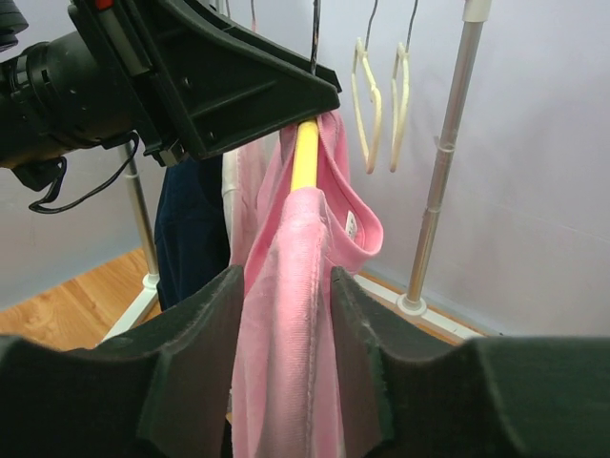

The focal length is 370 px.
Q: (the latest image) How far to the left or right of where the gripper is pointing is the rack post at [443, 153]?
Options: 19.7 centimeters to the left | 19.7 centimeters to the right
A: 19.7 centimeters to the right
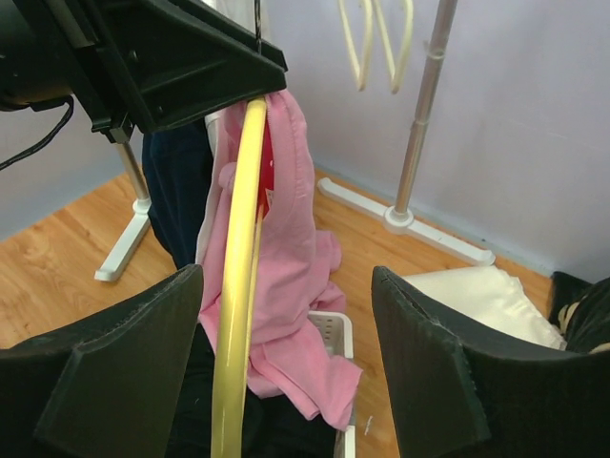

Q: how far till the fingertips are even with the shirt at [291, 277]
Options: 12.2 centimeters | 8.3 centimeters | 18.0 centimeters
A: 12.2 centimeters
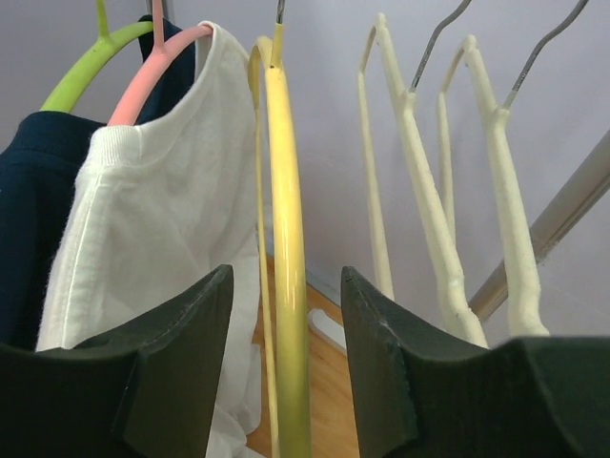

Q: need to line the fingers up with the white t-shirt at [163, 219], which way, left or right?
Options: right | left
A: left
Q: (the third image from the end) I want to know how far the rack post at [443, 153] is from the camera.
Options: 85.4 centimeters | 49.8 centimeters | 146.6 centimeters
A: 49.8 centimeters
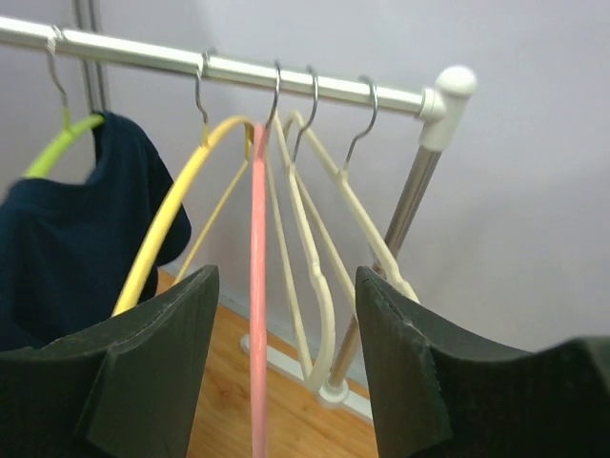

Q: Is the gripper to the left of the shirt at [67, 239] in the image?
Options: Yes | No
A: No
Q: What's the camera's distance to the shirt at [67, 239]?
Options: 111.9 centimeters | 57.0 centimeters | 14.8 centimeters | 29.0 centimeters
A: 29.0 centimeters
